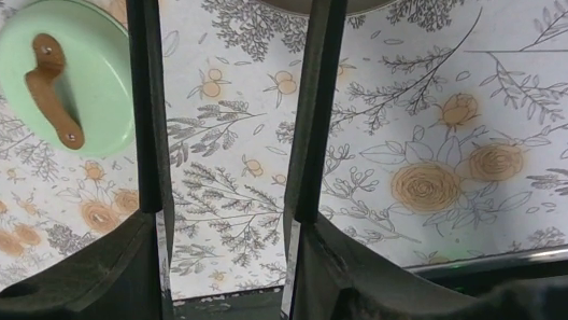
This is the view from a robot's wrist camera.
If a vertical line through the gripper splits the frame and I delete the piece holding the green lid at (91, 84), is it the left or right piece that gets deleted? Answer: left
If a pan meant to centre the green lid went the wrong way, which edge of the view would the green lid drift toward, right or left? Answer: left
